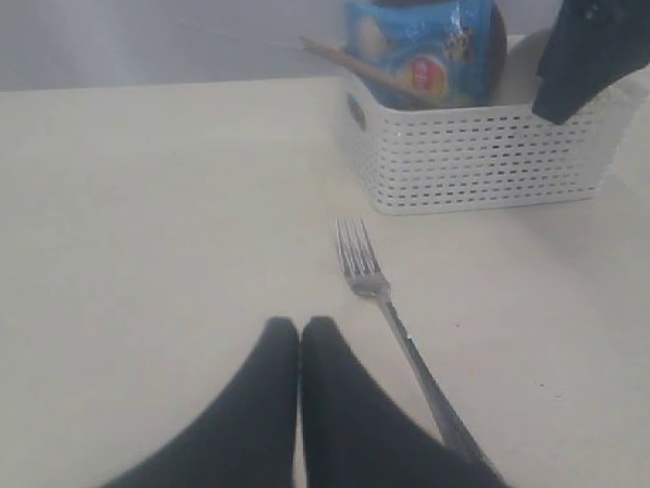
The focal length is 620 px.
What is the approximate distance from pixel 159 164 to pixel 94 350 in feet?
0.685

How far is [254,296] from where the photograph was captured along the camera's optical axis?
1.278 ft

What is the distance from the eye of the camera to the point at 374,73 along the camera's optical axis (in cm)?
45.2

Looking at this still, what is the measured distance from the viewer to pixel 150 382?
0.331 m

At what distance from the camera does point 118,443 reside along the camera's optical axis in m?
0.301

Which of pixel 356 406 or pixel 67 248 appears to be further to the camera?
pixel 67 248

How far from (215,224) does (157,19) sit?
1.210ft

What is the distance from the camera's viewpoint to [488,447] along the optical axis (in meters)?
0.315

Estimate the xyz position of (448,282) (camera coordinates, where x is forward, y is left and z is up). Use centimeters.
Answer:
(41.3, -8.1, -2.5)

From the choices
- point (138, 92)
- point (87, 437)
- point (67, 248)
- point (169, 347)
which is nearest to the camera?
point (87, 437)

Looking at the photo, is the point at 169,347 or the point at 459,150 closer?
the point at 169,347

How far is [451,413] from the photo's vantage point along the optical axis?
0.328 meters

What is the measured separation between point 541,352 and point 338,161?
24.1cm

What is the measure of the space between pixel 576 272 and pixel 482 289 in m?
0.073

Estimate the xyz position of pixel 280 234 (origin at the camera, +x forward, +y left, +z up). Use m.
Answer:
(0.443, 0.032, 0.007)

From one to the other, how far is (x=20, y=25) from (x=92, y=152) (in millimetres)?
264

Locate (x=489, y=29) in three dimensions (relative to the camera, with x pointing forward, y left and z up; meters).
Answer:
(0.462, -0.123, 0.161)

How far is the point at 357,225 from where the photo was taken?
0.457m

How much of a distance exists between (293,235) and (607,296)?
0.694ft

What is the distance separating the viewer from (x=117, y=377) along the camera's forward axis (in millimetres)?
332

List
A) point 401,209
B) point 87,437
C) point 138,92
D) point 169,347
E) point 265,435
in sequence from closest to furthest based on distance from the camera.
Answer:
point 265,435, point 87,437, point 169,347, point 401,209, point 138,92

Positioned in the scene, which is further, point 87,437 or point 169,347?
point 169,347

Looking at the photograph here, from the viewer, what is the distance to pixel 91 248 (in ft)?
1.370
